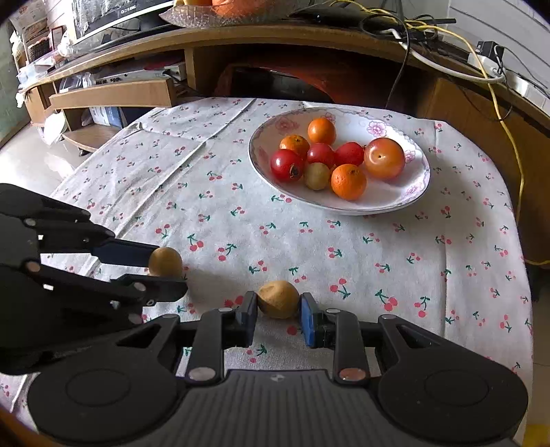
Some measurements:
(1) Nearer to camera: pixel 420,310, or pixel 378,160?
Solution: pixel 420,310
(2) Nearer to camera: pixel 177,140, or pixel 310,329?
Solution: pixel 310,329
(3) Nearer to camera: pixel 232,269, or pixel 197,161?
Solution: pixel 232,269
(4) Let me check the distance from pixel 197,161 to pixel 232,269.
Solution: ~15.5 cm
